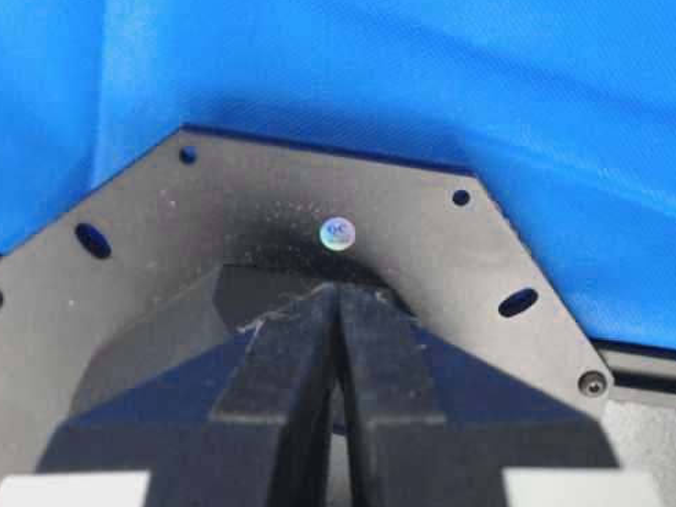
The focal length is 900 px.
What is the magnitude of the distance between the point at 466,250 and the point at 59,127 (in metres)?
0.125

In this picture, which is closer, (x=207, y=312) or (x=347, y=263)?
(x=207, y=312)

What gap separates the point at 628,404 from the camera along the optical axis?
1.029 ft

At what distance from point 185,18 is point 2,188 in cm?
7.7

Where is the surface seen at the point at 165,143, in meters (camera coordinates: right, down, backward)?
(-0.047, -0.030, -0.243)

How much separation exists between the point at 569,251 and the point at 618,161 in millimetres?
32

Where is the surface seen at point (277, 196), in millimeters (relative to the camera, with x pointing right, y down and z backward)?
(-17, -16, -254)

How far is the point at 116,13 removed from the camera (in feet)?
0.830

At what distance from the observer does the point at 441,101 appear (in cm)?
26.4

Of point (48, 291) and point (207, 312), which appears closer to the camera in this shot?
point (207, 312)

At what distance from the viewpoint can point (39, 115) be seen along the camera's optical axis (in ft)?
0.864

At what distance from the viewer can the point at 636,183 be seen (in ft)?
0.905

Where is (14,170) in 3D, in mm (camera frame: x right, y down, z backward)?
(-97, -25, -269)

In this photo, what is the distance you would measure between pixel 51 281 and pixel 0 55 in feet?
0.217

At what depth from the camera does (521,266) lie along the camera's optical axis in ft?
0.870

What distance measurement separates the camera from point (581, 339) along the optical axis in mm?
277

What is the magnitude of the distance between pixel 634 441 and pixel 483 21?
0.164 metres

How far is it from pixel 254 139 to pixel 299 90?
2.5cm

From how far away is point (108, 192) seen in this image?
0.827ft

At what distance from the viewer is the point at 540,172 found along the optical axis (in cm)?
27.4
